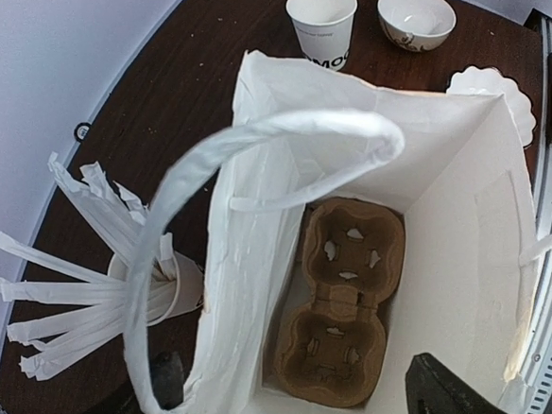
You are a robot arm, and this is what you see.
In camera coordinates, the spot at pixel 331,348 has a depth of 333mm.
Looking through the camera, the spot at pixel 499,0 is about 426mm away.
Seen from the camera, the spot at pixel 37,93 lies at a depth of 405mm.
